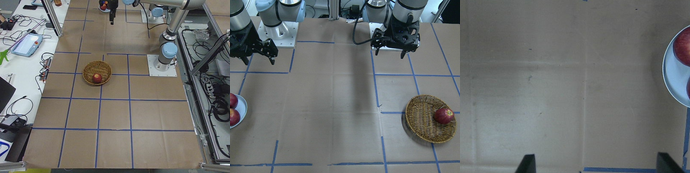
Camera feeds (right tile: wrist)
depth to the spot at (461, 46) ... 0.43 m
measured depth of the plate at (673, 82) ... 0.41 m
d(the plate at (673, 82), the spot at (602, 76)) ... 0.15 m
